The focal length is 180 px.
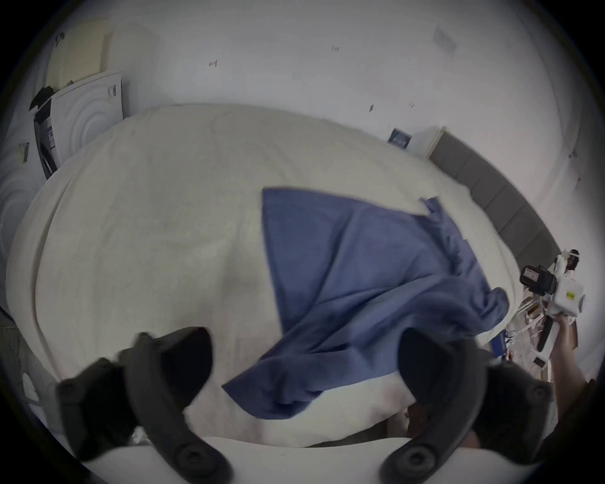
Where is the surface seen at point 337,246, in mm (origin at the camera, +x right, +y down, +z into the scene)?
(50, 6, 259)

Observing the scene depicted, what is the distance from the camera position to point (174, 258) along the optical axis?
7.63 inches

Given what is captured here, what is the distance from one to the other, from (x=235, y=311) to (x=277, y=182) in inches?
9.99

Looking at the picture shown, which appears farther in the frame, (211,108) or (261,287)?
(211,108)

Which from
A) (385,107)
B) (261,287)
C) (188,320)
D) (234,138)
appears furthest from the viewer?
(385,107)

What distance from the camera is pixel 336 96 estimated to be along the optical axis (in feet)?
2.69

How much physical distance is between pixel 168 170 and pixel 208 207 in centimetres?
16.9

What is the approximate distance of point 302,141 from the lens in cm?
54.2

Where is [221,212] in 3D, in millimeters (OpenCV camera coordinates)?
(-127, -47, 261)

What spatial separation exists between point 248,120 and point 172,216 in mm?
581

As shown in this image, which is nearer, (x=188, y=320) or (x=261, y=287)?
(x=188, y=320)

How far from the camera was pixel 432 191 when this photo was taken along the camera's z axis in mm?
597

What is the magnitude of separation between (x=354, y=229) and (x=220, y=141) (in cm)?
42.7

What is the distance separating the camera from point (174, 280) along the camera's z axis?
6.98 inches

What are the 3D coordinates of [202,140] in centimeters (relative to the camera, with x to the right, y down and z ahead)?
(-28.2, -28.8, 40.3)

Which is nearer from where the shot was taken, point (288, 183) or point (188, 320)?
point (188, 320)

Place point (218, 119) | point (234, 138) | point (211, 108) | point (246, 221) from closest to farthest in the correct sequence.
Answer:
point (246, 221) < point (234, 138) < point (218, 119) < point (211, 108)

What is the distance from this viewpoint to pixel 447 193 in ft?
2.19

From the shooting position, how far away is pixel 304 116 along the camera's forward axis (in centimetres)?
87.2

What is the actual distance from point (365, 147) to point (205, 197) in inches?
27.88

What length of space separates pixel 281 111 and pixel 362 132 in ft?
1.77

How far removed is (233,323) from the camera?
0.561 ft

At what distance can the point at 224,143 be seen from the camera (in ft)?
1.34
